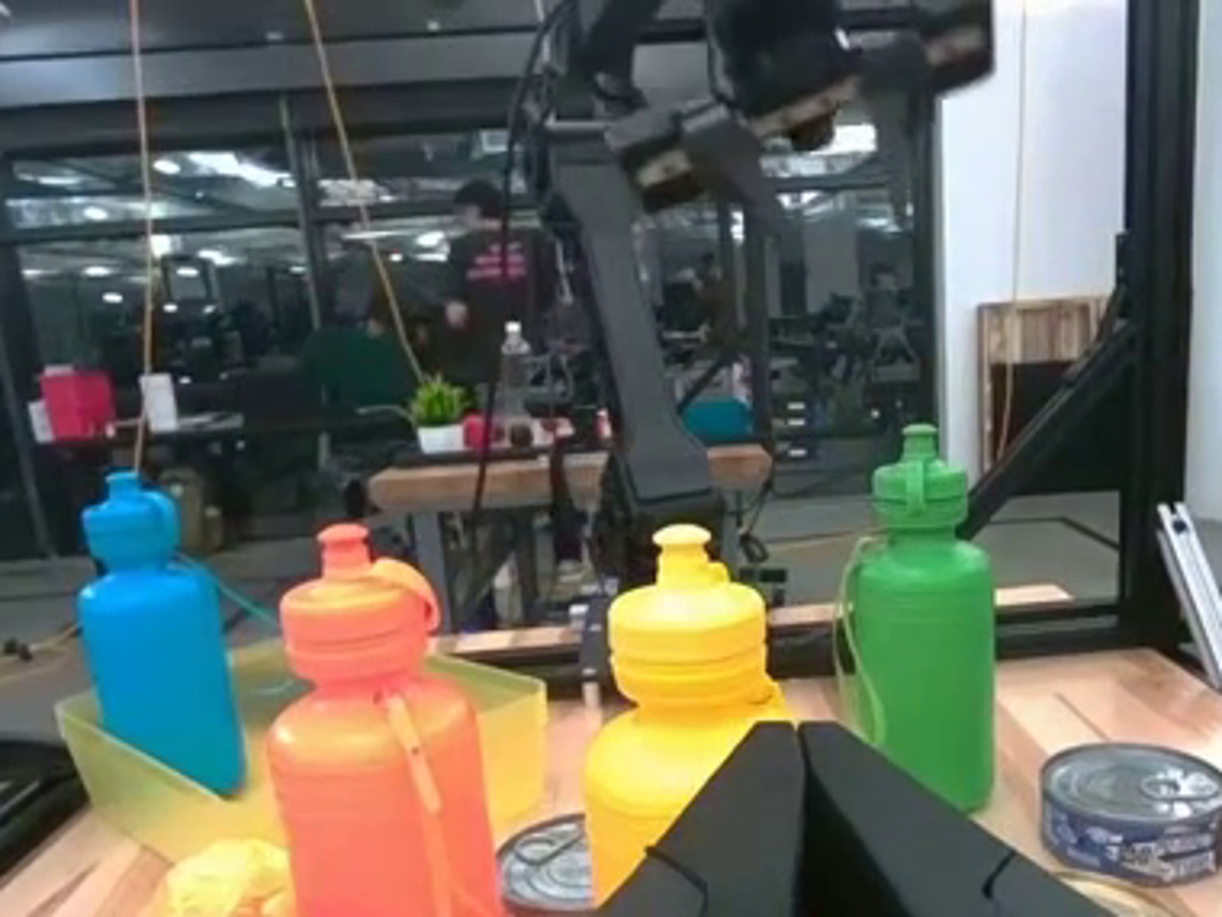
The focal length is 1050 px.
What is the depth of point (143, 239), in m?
4.023
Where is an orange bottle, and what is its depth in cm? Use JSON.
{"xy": [374, 738], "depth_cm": 34.6}
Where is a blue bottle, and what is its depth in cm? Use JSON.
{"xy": [146, 606], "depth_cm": 58.1}
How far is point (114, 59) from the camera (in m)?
3.866
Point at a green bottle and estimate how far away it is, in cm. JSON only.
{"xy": [918, 577], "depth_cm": 52.0}
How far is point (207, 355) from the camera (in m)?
4.117
